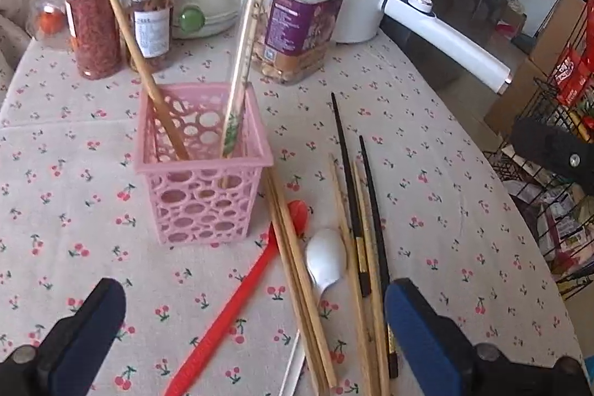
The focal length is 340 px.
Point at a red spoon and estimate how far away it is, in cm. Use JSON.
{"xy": [190, 369], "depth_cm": 19.8}
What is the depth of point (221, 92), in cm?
22.3
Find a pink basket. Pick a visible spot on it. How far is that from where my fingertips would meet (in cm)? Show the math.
Where the fingertips would meet: pixel (252, 278), depth ~ 13.1 cm
Pink basket: pixel (202, 200), depth ~ 21.0 cm
Ahead = object depth - fingertip depth = 21.0 - 13.1 = 7.9 cm
Right of the fingertips ~ -3.2 cm
Down from the fingertips ~ -2.8 cm
Straight-line distance = sqrt(ahead**2 + right**2 + down**2) = sqrt(7.9**2 + (-3.2)**2 + (-2.8)**2) = 9.0 cm
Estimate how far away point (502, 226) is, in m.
0.303
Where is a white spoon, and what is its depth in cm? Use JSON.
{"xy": [324, 250], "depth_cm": 25.5}
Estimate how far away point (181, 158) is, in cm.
22.6
